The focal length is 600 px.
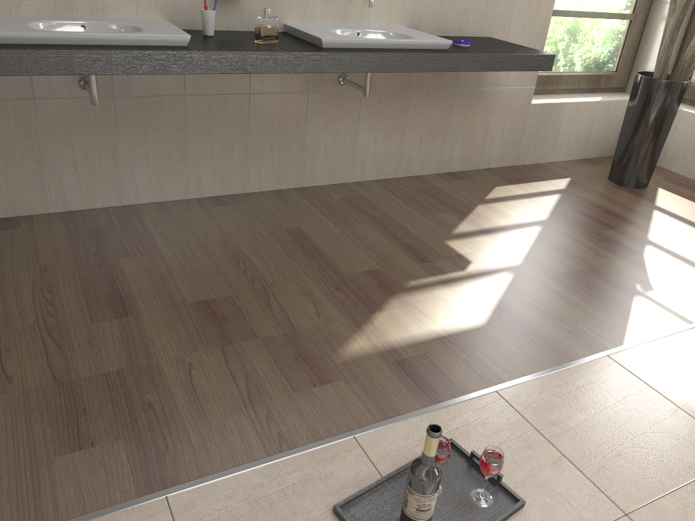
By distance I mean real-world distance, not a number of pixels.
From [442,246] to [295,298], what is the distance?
825mm

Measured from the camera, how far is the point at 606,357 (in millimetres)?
2069

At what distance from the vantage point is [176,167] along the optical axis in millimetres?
2827

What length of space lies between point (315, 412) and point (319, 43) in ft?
5.08

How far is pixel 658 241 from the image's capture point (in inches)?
118

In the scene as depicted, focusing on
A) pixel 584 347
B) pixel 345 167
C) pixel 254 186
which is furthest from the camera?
pixel 345 167

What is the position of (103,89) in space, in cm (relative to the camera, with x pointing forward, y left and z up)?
(253, 102, 72)

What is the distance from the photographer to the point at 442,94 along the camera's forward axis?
3.35 m

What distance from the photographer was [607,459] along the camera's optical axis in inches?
64.5

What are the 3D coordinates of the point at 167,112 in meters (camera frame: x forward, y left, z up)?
(2.69, 0.80, 0.66)

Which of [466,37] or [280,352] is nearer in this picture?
[280,352]

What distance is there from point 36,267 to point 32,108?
2.23 feet

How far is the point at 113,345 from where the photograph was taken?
6.16 ft

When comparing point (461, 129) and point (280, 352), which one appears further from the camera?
point (461, 129)

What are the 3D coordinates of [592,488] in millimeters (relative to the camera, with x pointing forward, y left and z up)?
(1546, -630, -585)

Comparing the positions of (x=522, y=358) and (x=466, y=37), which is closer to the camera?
(x=522, y=358)

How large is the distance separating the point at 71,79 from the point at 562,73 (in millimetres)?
2972

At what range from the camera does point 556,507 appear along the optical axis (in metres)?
1.48

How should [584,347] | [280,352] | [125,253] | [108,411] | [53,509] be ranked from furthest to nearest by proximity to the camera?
1. [125,253]
2. [584,347]
3. [280,352]
4. [108,411]
5. [53,509]

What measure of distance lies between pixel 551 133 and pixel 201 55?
2531mm

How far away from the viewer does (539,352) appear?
206 cm

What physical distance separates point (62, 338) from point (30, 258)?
0.57 meters

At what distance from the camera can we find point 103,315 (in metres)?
2.01
